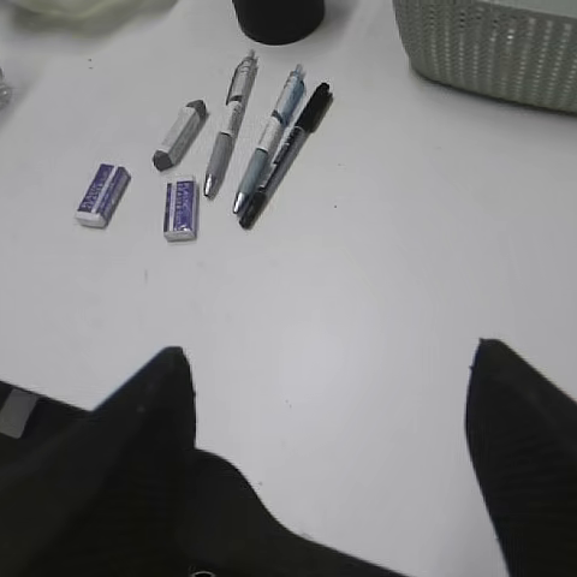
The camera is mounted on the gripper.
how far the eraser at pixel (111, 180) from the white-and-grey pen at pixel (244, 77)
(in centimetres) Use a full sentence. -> distance from the eraser at pixel (111, 180) to the white-and-grey pen at pixel (244, 77) is roughly 13.4cm
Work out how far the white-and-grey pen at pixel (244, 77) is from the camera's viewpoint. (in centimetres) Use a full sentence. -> The distance from the camera to the white-and-grey pen at pixel (244, 77) is 47.7cm.
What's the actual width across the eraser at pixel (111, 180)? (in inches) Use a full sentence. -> Side to side, the width of the eraser at pixel (111, 180) is about 0.9in.
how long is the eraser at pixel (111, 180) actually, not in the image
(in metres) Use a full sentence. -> Judging from the image, the eraser at pixel (111, 180) is about 0.048m long.
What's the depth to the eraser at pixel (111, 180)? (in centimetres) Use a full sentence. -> From the lens, the eraser at pixel (111, 180) is about 43.5cm away.
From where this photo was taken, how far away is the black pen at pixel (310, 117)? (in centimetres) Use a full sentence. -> The black pen at pixel (310, 117) has a depth from the camera of 45.0cm.
